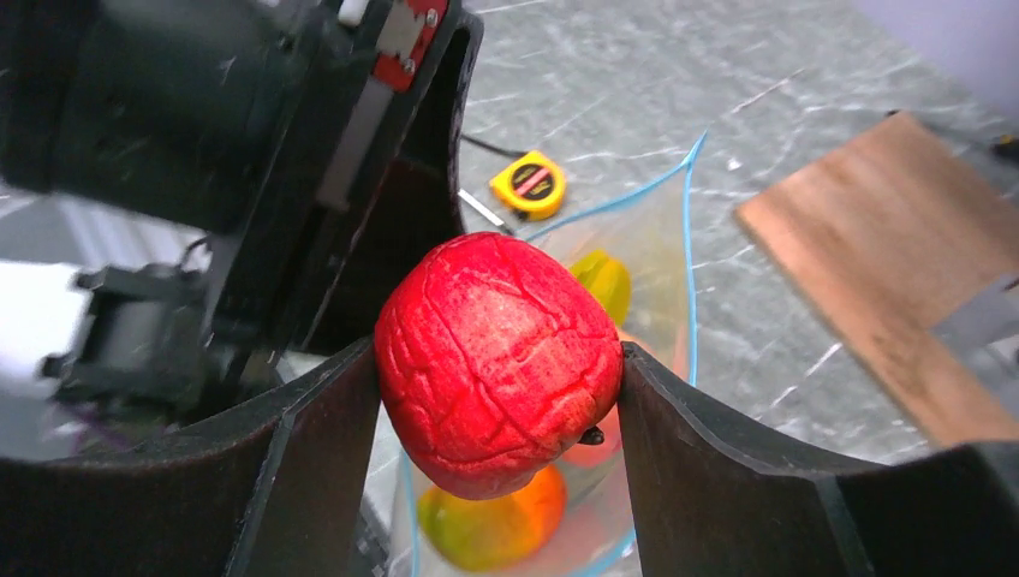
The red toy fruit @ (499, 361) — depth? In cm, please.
Maybe 11.5 cm.
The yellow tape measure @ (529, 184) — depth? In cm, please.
Maybe 46.2 cm.
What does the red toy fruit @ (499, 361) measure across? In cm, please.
Best guess: 5.8 cm.
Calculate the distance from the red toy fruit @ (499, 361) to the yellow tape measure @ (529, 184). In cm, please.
I'd say 36.4 cm.
